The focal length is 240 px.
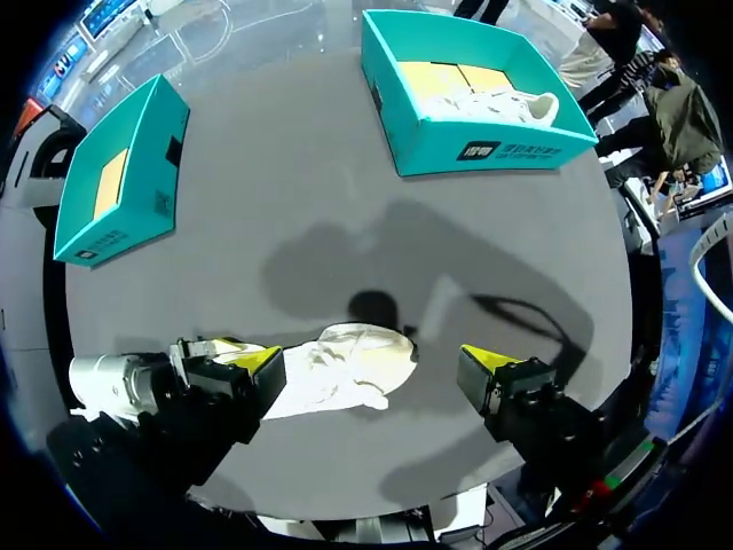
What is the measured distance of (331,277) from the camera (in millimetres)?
331

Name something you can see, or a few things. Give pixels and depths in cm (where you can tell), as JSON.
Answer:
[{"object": "bare box", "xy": [115, 195]}, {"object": "sneaker", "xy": [344, 372], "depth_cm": 24.2}, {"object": "shoe", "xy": [495, 108], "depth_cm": 27.3}]

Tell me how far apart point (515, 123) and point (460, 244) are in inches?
7.71

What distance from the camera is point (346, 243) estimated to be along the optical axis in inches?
13.30

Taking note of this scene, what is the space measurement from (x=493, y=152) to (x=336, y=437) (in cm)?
48.8

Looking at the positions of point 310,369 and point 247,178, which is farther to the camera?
point 247,178

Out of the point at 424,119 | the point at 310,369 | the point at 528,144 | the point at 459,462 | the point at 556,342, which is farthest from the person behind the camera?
the point at 556,342

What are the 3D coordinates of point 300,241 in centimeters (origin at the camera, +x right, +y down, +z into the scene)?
(-10.1, -3.2, 33.4)

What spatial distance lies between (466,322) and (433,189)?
0.682 feet

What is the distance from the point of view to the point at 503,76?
404 millimetres

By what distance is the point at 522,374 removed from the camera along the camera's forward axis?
0.232ft

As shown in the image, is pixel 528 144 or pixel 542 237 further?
pixel 542 237

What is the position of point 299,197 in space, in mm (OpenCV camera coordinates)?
(-107, -98, 341)

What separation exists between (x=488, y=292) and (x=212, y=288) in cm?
42.6

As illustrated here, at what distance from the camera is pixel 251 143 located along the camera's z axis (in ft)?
1.136

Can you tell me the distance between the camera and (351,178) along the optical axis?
0.349m

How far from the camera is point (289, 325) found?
1.047 ft

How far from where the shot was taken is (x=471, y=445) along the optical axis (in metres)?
0.309
